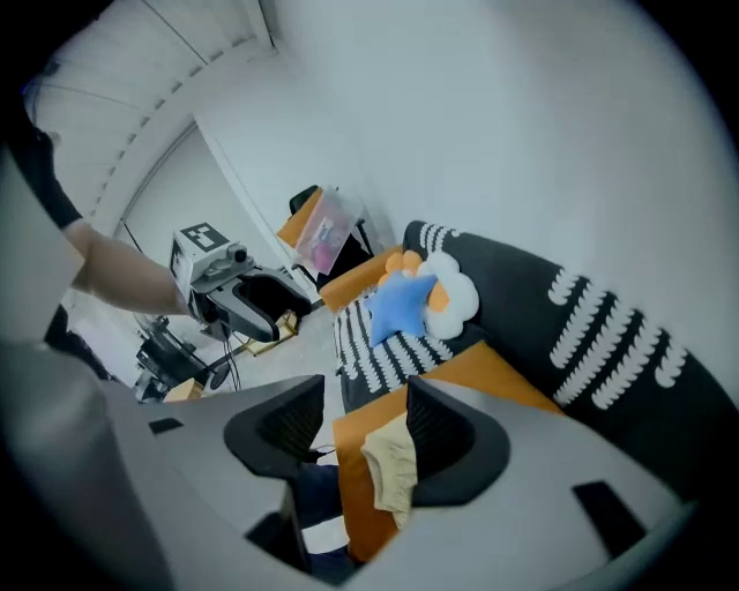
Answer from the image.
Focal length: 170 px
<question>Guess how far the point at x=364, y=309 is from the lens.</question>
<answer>95.8 centimetres</answer>
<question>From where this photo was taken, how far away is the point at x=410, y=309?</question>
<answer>63.2 centimetres</answer>
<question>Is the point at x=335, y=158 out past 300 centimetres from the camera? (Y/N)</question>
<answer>N</answer>
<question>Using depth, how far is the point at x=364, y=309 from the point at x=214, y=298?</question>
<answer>81.9 centimetres</answer>
